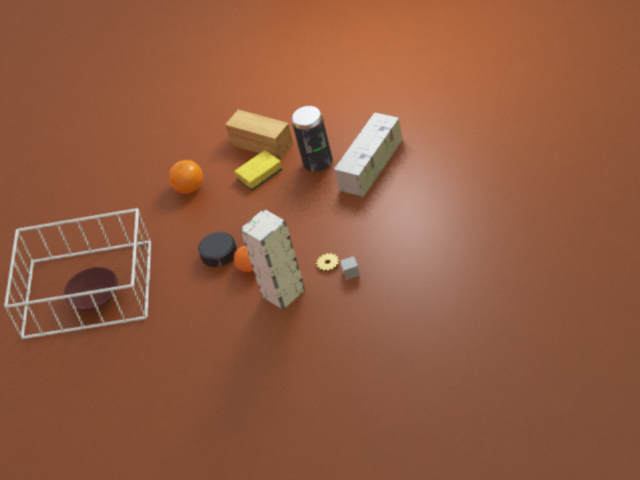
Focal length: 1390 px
Input: Estimate the true distance between the bowl seen at (91, 283) and the point at (282, 156). In cm, please.
Output: Approx. 56 centimetres.
Input: Depth reading at the jar seen at (312, 139), in cm?
Output: Approx. 321 centimetres.
Input: distance from camera to the box seen at (368, 154), in cm?
Output: Approx. 320 centimetres.
Input: What's the camera depth reading for the bowl seen at (91, 283), in cm?
Output: Approx. 316 centimetres.
Input: What's the distance to the point at (300, 274) from the camera position, in cm?
Output: Approx. 300 centimetres.
Input: Compute the depth of the point at (93, 274) in camera coordinates. In cm, please.
Output: Approx. 316 centimetres.
Input: How far is the point at (271, 248) from where the picture was taken, in cm?
Output: Approx. 289 centimetres.
Input: Find the real distance, not the image one, between the point at (271, 248) and the jar seen at (312, 139). In cm, please.
Output: Approx. 42 centimetres.
